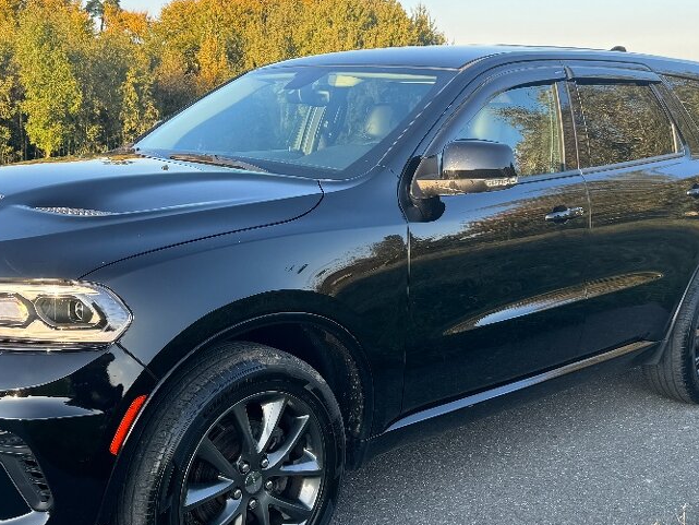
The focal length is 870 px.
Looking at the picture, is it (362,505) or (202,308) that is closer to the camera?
(202,308)

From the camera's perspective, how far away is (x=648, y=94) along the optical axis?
14.9ft

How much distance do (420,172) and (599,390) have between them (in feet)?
8.33

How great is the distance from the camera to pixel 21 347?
2333 mm

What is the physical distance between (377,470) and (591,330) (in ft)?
3.80

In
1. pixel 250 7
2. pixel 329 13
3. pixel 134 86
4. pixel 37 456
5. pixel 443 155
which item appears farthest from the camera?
pixel 250 7

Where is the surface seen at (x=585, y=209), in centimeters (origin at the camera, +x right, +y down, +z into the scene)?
(102, -24, 385)

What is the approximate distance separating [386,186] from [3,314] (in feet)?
4.66

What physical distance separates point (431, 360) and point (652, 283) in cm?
161

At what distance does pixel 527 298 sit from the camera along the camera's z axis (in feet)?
11.9

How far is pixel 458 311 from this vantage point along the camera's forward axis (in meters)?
3.32

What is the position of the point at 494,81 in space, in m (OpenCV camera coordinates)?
(0.61, -0.76, 3.67)

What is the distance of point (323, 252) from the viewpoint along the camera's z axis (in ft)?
9.42

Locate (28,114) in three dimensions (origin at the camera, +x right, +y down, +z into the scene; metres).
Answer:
(-16.78, -7.76, 44.25)

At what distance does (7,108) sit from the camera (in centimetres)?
4329

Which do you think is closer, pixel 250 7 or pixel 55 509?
pixel 55 509

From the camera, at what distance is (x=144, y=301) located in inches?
95.5

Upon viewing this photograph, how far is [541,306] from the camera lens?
3695 millimetres

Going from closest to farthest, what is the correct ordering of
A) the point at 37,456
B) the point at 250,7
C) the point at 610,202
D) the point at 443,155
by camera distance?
the point at 37,456, the point at 443,155, the point at 610,202, the point at 250,7

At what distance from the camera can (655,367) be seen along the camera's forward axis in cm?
484

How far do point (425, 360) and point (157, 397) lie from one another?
3.70 ft

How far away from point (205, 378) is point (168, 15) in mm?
75042

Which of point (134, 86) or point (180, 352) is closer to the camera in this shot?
point (180, 352)
